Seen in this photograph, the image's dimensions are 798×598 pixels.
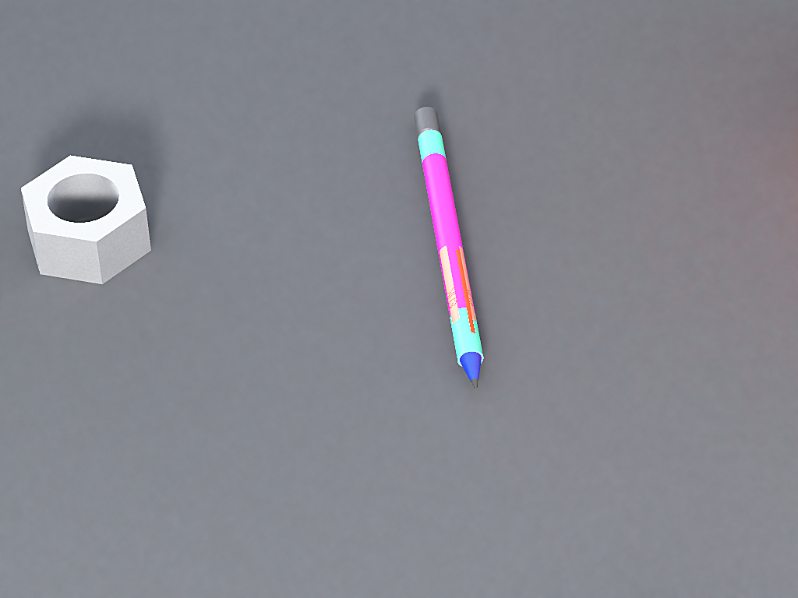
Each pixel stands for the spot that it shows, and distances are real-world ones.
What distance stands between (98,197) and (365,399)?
0.348ft

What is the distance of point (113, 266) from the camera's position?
0.81 meters

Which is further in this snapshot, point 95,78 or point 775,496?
point 95,78

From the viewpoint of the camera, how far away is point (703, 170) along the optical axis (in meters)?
0.84

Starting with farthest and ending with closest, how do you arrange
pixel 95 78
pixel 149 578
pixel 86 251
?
pixel 95 78 → pixel 86 251 → pixel 149 578

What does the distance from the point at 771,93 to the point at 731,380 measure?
4.66 inches

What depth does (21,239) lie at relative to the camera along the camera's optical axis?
825 mm

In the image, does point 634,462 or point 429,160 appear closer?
point 634,462

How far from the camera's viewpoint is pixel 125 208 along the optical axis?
0.81m

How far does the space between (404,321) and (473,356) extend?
0.03 meters

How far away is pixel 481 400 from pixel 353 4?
17.2cm

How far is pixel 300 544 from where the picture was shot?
74.2 cm

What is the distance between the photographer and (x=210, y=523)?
2.455 feet

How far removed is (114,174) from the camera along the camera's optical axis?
0.82 meters

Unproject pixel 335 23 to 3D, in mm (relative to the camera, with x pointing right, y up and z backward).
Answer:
(-20, 85, -888)

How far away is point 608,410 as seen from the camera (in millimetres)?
772

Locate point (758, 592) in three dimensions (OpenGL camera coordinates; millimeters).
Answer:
(91, -74, -727)
